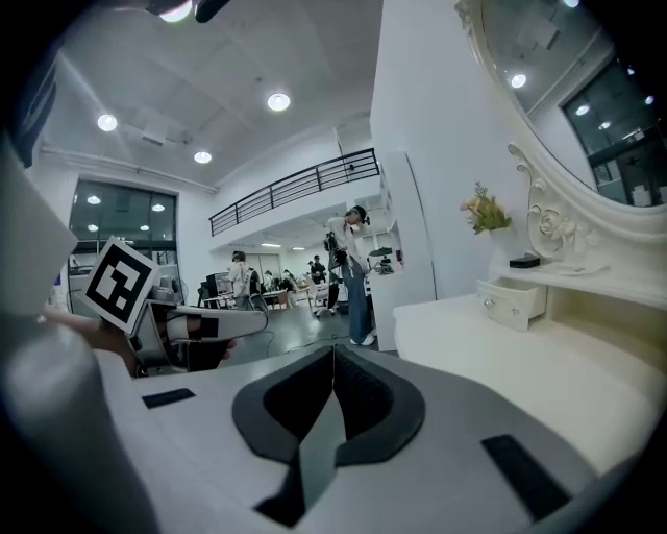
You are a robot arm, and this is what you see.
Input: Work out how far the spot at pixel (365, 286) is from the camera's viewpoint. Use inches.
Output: 57.8 inches
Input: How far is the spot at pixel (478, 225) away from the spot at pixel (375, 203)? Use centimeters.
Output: 365.2 centimeters
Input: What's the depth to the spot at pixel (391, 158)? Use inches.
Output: 49.6 inches
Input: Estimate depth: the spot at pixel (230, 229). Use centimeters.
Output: 445.9 centimeters
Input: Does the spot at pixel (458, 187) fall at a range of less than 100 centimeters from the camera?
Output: Yes
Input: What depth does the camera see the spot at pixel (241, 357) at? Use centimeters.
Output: 173.9 centimeters
